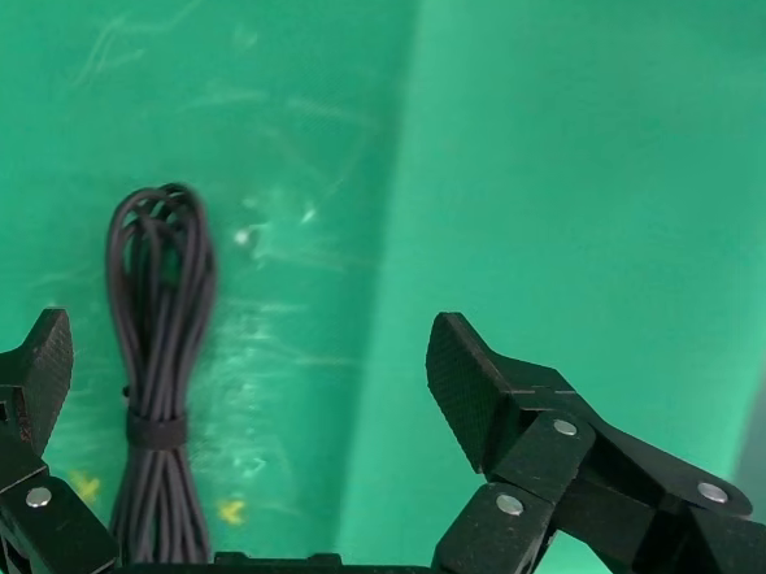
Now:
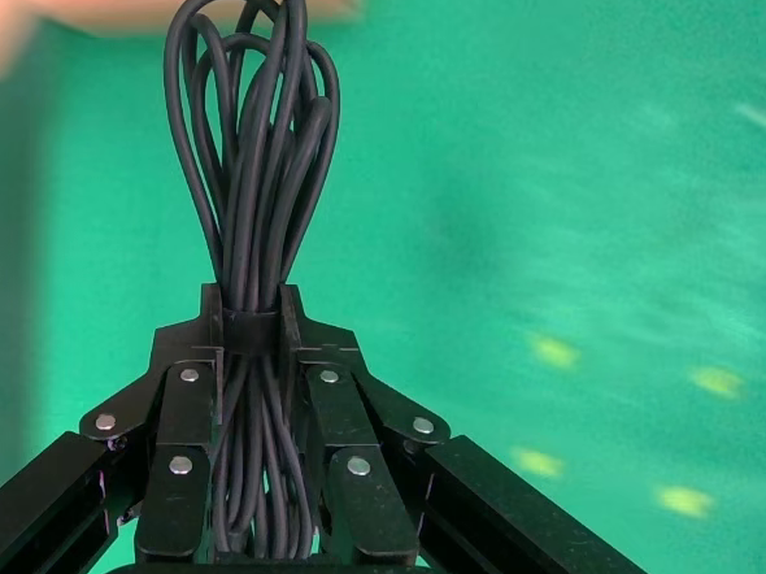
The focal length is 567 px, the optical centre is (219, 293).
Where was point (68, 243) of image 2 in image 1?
out of view
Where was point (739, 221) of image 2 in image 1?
[250, 358]
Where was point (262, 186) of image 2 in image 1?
moved
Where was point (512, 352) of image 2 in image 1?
hidden
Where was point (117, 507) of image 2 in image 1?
on the gripper
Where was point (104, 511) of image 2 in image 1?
on the gripper
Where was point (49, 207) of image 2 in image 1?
out of view
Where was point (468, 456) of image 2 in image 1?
on the gripper
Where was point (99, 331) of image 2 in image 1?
out of view
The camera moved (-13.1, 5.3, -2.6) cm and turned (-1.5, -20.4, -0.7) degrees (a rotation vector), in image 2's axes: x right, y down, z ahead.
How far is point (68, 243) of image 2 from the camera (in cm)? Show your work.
In image 1: out of view, so can't triangulate
Depth: about 40.4 cm
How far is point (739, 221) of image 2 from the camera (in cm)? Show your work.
In image 1: (250, 358)
Lens distortion: small
With the camera's turn undone = (250, 358) rotated by (1.5, 20.4, 0.7) degrees = (465, 350)
Shift in x = 465 - 739 = -274 px
Pixels from centre = 465 - 219 = 246 px
Depth = (focal length * move right - pixels from centre * move ahead) / shift = (567 * (-13.1) - 246 * (-2.6)) / (-274) = (-7427.7 - (-639.6)) / (-274) = -6788.1 / (-274) = 24.8 cm
